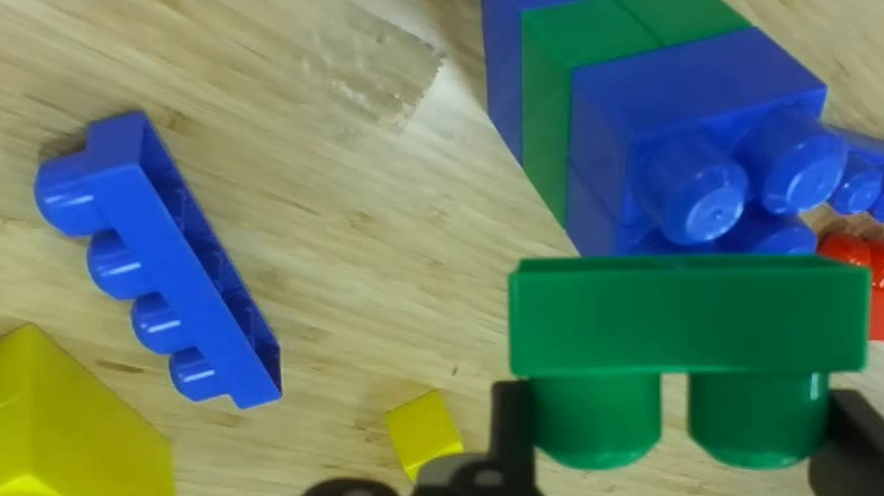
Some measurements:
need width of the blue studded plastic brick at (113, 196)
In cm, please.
Roughly 4.0 cm.

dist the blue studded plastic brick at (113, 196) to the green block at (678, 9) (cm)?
Roughly 18.6 cm.

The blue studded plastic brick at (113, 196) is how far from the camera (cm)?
Roughly 26.2 cm.

